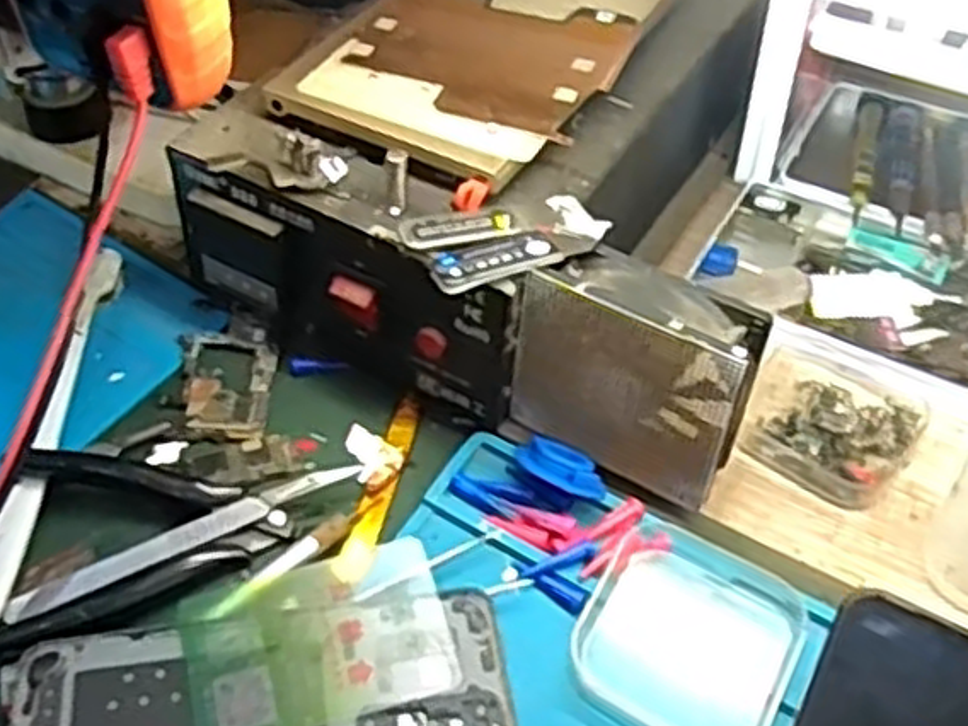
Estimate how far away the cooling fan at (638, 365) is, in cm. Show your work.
Edge pixels: (515, 325), (741, 422)
True size ≈ 9.0 cm
Size in the image = √((741 - 515)² + (422 - 325)²) = 246 px
Focal length ≈ 1060 px
Depth = focal length × true size / size in the image = 1060 × 9.0 / 246 = 38.8 cm
